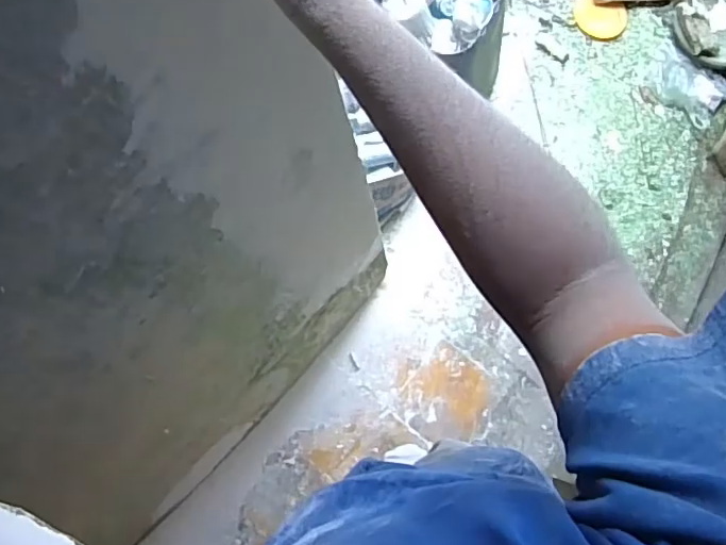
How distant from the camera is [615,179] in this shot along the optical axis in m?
1.581

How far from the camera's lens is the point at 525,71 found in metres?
1.667

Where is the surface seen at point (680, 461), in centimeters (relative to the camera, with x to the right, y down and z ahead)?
(12.3, 7.0, 21.6)

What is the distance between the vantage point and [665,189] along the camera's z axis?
1563mm

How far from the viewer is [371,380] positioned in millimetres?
1531

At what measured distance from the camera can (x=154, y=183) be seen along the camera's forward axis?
49.7cm

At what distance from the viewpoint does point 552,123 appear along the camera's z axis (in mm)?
1641

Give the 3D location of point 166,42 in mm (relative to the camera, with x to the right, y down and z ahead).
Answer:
(-126, -153, 399)

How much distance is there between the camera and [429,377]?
4.950 feet

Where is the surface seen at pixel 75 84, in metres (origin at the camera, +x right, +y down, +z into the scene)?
(-0.170, -0.114, 0.353)

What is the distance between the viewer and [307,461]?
148.0 centimetres

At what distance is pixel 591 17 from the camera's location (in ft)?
5.570
